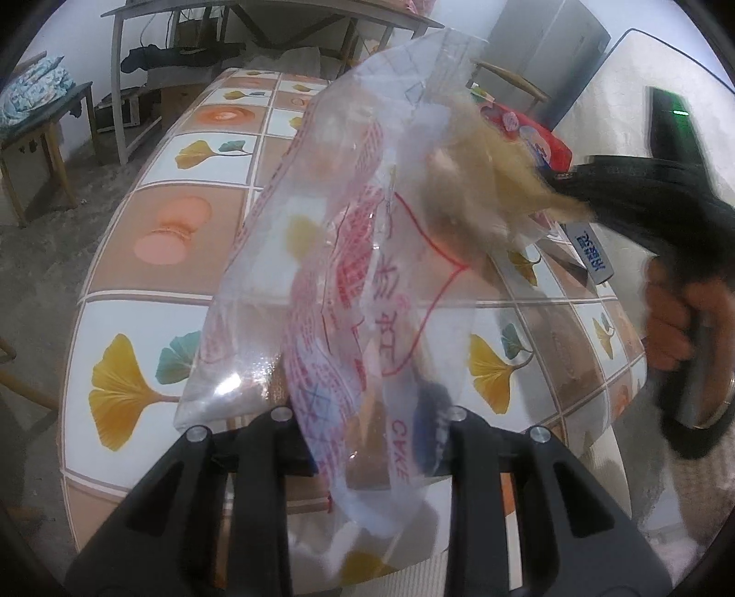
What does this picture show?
A gripper's black jaws are at a clear bag with red printing, over a table with a tile-like pattern of yellow leaves, while a hand holds a blurry black device on the right.
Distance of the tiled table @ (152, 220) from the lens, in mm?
138
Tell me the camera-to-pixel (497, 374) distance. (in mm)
162
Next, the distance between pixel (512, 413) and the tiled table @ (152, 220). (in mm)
259
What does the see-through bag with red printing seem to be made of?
Thin, clear plastic
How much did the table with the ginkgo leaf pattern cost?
I can't tell its price from a photo.
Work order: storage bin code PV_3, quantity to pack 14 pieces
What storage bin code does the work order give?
The storage bin code is PV_3.
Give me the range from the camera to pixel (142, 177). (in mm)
157
